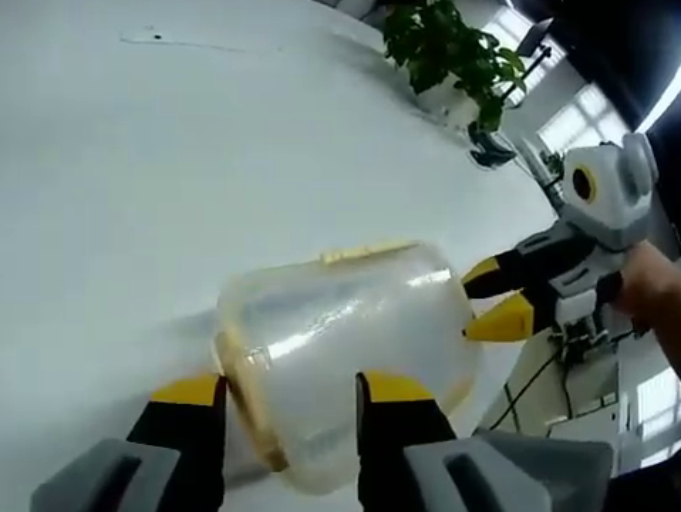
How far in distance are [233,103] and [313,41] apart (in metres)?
0.369

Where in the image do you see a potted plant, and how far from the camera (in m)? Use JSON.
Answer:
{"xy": [455, 49], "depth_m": 0.469}

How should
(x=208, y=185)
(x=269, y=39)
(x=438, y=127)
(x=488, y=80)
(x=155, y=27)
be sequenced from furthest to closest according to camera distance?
(x=438, y=127)
(x=488, y=80)
(x=269, y=39)
(x=155, y=27)
(x=208, y=185)

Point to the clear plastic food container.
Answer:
[341, 347]

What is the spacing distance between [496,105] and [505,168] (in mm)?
446

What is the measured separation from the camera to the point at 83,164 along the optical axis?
0.156 m

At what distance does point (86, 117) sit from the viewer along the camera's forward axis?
6.63 inches

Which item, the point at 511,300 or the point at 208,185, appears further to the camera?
the point at 208,185

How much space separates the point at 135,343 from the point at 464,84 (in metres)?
0.714

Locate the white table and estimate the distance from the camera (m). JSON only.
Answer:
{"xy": [114, 148], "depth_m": 0.178}

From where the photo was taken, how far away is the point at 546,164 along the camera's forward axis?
334.3cm

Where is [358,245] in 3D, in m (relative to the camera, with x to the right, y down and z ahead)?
(0.017, -0.010, 0.286)

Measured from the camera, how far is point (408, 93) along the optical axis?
2.166 ft

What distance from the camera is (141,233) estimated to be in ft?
0.555

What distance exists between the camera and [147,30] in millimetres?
259

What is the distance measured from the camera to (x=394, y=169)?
0.404 meters

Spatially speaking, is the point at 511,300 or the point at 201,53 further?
the point at 201,53

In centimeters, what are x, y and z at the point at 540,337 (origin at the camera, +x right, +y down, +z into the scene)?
(200.2, 82.9, 241.7)

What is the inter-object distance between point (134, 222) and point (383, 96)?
53.1cm

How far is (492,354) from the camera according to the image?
0.344 meters

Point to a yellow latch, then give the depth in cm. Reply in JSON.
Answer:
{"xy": [249, 397], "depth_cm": 11.4}
